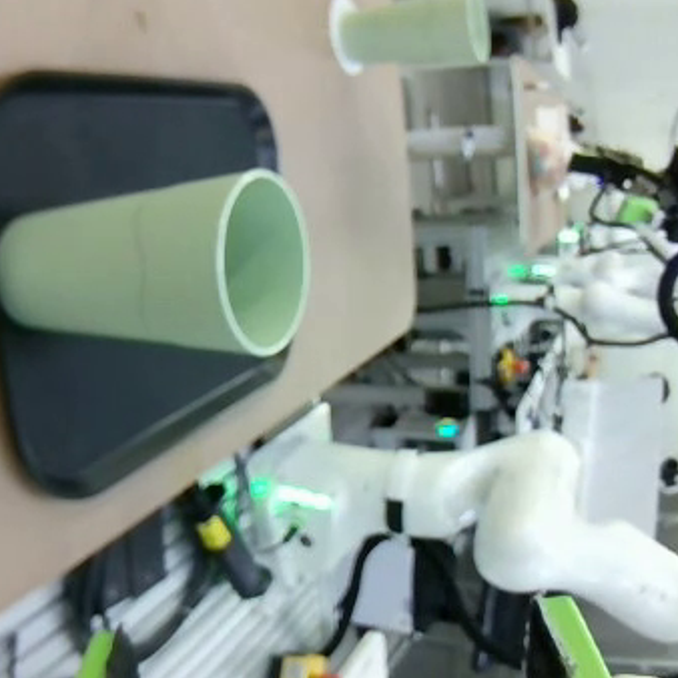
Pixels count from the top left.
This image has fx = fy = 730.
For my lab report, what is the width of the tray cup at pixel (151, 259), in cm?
Roughly 7.3 centimetres
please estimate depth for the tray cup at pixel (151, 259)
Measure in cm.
Roughly 32.0 centimetres
